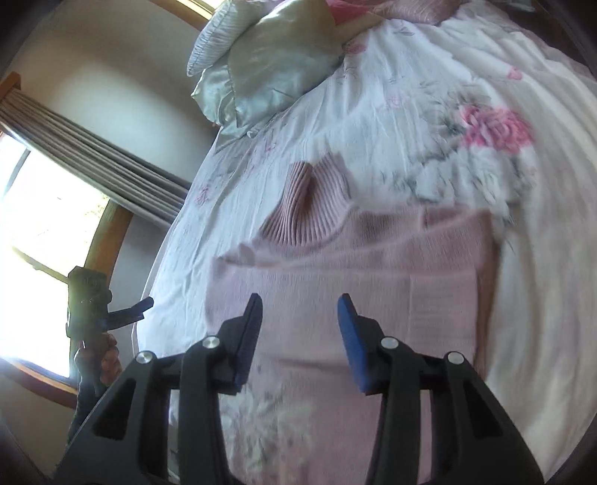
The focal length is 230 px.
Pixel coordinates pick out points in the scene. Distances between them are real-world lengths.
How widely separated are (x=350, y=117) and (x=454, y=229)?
1.007ft

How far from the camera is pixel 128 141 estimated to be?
1.158m

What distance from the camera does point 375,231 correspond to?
0.872ft

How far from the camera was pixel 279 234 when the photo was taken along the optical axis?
0.364 metres

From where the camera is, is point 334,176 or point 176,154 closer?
point 334,176

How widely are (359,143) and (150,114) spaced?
5.956 feet

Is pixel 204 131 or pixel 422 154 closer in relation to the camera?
pixel 422 154

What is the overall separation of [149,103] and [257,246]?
6.083ft

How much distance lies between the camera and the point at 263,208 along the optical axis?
476 millimetres

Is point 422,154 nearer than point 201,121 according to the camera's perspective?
Yes

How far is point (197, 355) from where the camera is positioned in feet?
0.219

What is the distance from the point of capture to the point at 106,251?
105.3 cm

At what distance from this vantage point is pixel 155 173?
123.8 cm

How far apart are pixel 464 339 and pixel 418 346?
4.7 cm

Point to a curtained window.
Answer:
(44,224)

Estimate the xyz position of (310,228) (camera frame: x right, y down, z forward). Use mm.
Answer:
(18, -24, 336)

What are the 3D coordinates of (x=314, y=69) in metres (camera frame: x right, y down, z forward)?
(0.049, -0.532, 0.544)

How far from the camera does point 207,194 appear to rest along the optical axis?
2.458 feet
